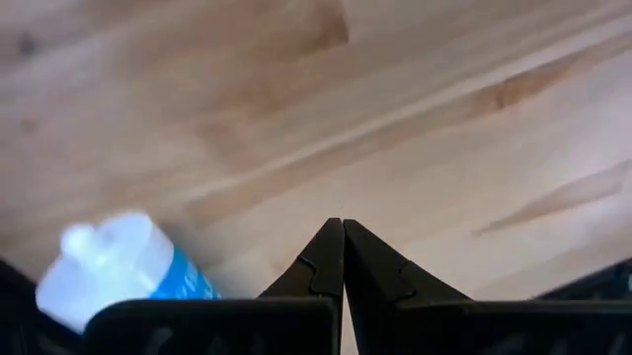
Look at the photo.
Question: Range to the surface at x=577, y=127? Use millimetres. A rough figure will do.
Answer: 198 mm.

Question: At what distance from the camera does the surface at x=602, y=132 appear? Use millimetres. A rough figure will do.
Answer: 207 mm.

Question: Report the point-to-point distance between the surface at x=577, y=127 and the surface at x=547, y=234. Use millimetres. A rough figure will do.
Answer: 103 mm.

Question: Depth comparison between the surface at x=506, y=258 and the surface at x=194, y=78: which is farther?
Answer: The surface at x=506, y=258.

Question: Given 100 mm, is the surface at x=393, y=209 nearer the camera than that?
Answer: Nope.

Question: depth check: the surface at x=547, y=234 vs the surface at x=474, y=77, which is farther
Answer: The surface at x=547, y=234.

